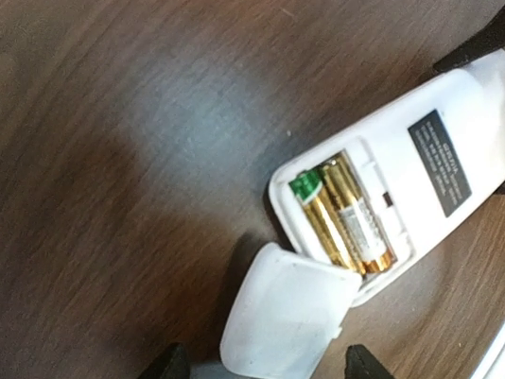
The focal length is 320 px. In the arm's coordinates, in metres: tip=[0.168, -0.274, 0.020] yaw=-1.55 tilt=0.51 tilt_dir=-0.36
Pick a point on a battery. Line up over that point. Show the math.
Battery: pixel (308, 188)
Where the gripper would land: (263, 353)
Gap right in the image: about 0.013 m
Gap up in the image: about 0.055 m
Image right, in the arm's axes = (cos(yaw), sin(yaw)) = (cos(-1.55), sin(-1.55)) = (0.021, -1.000)
Image up, in the arm's axes = (-sin(yaw), cos(yaw)) = (1.000, 0.021)
Move = gap right * image right + gap up * image up = 0.013 * (0.021, -1.000) + 0.055 * (1.000, 0.021) = (0.055, -0.012) m
Goal = tip + move = (0.168, -0.274) + (0.055, -0.012) = (0.223, -0.286) m
Distance to move = sqrt(0.055^2 + (-0.012)^2) = 0.056 m
Lined up before the move (within 0.02 m)? 0.056 >= 0.02, so no
